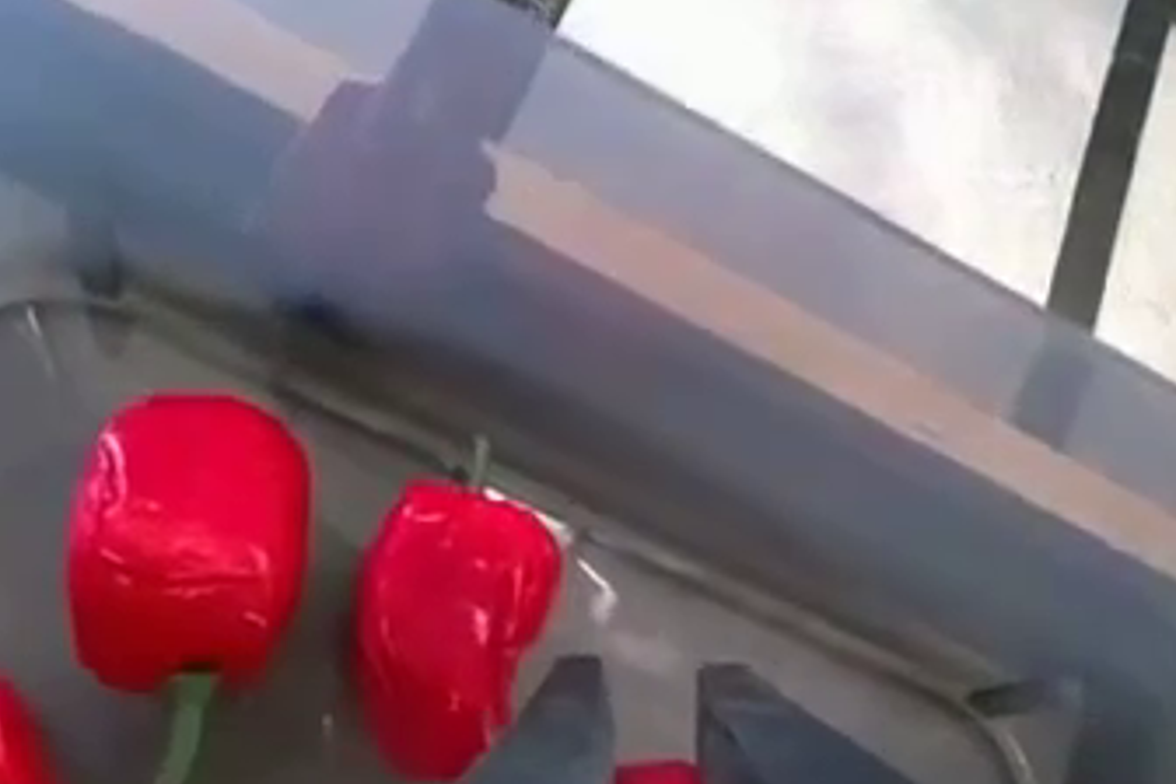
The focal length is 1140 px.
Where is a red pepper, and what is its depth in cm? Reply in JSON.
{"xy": [183, 554], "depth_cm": 12.4}
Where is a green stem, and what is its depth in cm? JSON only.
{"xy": [190, 687], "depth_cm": 12.9}
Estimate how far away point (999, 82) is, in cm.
114.6
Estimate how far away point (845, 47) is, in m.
1.085
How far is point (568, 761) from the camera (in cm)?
8.2
